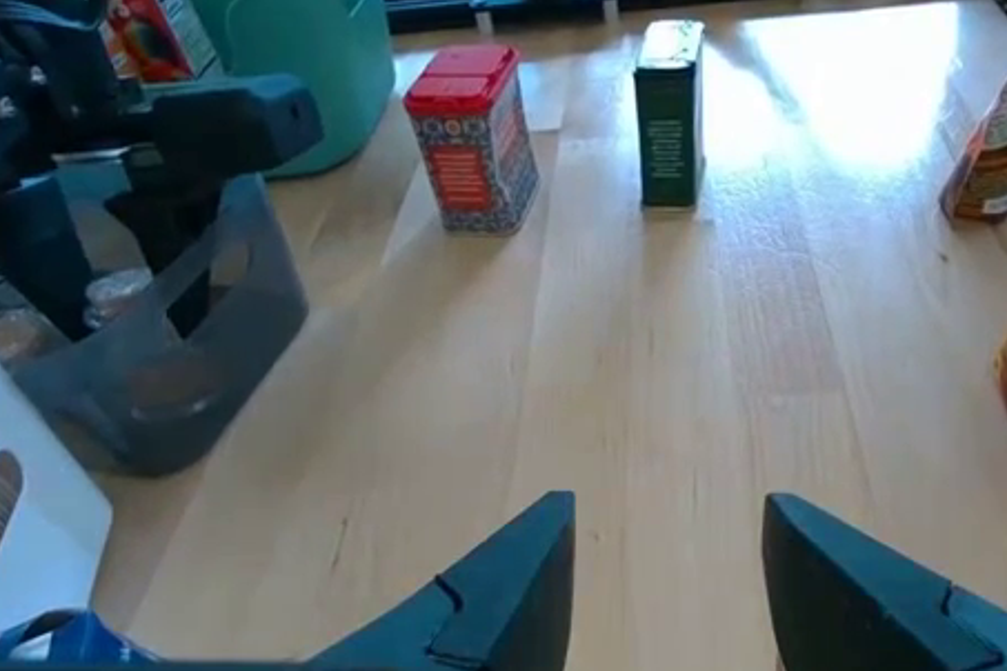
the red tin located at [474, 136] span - 97 mm
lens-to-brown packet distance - 338 mm
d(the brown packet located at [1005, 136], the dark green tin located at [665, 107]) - 163 mm
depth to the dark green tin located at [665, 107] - 363 mm
